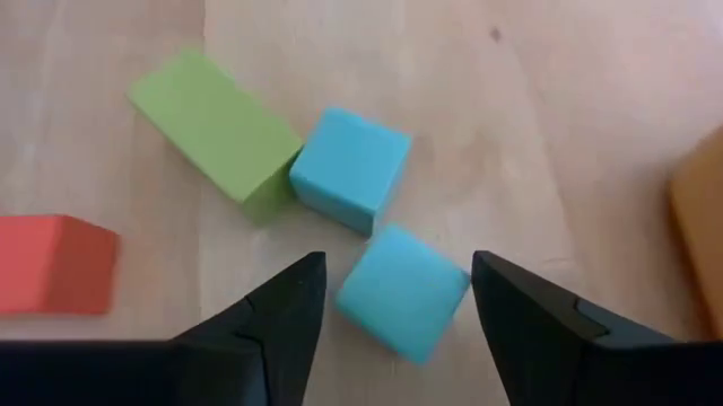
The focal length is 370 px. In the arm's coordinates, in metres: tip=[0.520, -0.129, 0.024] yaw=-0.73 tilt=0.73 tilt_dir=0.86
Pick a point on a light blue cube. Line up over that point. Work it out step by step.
Light blue cube: pixel (400, 294)
Going straight down, the gripper lands at: (398, 269)
Gap right in the picture ≈ 0.000 m
Gap up in the picture ≈ -0.008 m
Picture right, in the arm's axes = (cos(yaw), sin(yaw)) = (cos(-0.73), sin(-0.73)) = (0.745, -0.667)
Picture up, in the arm's axes = (-sin(yaw), cos(yaw)) = (0.667, 0.745)
Move = gap right × picture right + gap up × picture up = 0.000 × (0.745, -0.667) + (-0.008) × (0.667, 0.745) = (-0.005, -0.006) m
Goal = tip + move = (0.520, -0.129) + (-0.005, -0.006) = (0.515, -0.135) m
Distance to move = √((-0.005)² + (-0.006)²) = 0.008 m
Lined up before the move (within 0.02 m)? 0.008 < 0.02, so yes
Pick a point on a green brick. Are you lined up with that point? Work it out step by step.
Green brick: pixel (234, 139)
Going straight down, the gripper lands at: (398, 269)
Gap right in the picture ≈ -0.050 m
Gap up in the picture ≈ 0.038 m
Picture right, in the arm's axes = (cos(yaw), sin(yaw)) = (cos(-0.73), sin(-0.73)) = (0.745, -0.667)
Picture up, in the arm's axes = (-sin(yaw), cos(yaw)) = (0.667, 0.745)
Move = gap right × picture right + gap up × picture up = -0.050 × (0.745, -0.667) + 0.038 × (0.667, 0.745) = (-0.012, 0.062) m
Goal = tip + move = (0.520, -0.129) + (-0.012, 0.062) = (0.508, -0.067) m
Distance to move = √((-0.012)² + 0.062²) = 0.063 m
Lined up (within 0.02 m)? 0.063 ≥ 0.02, so no
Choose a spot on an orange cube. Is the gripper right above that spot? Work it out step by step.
Orange cube: pixel (59, 252)
Going straight down, the gripper lands at: (398, 269)
Gap right in the picture ≈ -0.101 m
Gap up in the picture ≈ 0.003 m
Picture right, in the arm's axes = (cos(yaw), sin(yaw)) = (cos(-0.73), sin(-0.73)) = (0.745, -0.667)
Picture up, in the arm's axes = (-sin(yaw), cos(yaw)) = (0.667, 0.745)
Move = gap right × picture right + gap up × picture up = -0.101 × (0.745, -0.667) + 0.003 × (0.667, 0.745) = (-0.073, 0.070) m
Goal = tip + move = (0.520, -0.129) + (-0.073, 0.070) = (0.447, -0.059) m
Distance to move = √((-0.073)² + 0.070²) = 0.101 m
Lined up (within 0.02 m)? 0.101 ≥ 0.02, so no
